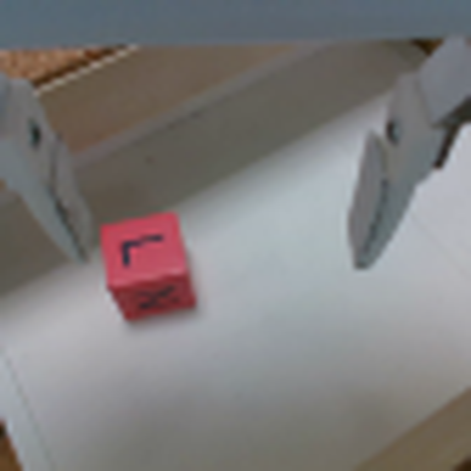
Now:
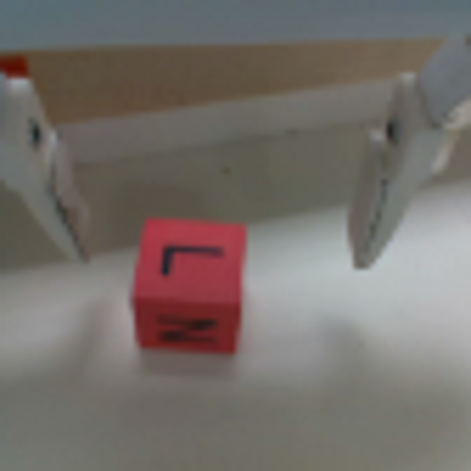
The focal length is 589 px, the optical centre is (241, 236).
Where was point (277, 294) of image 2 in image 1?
[216, 251]
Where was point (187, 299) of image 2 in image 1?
[148, 278]
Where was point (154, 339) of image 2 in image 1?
[134, 311]
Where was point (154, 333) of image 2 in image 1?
[132, 307]
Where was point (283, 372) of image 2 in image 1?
[233, 307]
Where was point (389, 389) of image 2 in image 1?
[310, 297]
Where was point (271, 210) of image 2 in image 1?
[196, 186]
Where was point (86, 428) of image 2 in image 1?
[104, 385]
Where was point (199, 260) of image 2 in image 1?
[148, 247]
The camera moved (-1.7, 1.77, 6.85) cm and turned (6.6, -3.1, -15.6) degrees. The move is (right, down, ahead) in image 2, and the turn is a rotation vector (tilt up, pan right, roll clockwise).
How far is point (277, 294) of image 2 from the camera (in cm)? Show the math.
In image 1: (216, 251)
Lens distortion: small
Corrected for the turn = (216, 251) rotated by (-6.6, 3.1, 15.6) degrees = (235, 315)
Shift in x = 235 - 277 = -42 px
Pixels from centre = 235 - 241 = -6 px
Depth = (focal length × move right - pixels from centre × move ahead) / shift = (589 × (-1.7) - (-6) × 6.85) / (-42) = (-1001.3 - (-41.1)) / (-42) = -960.2 / (-42) = 22.9 cm
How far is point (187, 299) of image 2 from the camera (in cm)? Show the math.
In image 1: (148, 278)
Lens distortion: small
Corrected for the turn = (148, 278) rotated by (-6.6, 3.1, 15.6) degrees = (162, 323)
Shift in x = 162 - 187 = -25 px
Pixels from centre = 162 - 241 = -79 px
Depth = (focal length × move right - pixels from centre × move ahead) / shift = (589 × (-1.7) - (-79) × 6.85) / (-25) = (-1001.3 - (-541.15)) / (-25) = -460.15 / (-25) = 18.4 cm
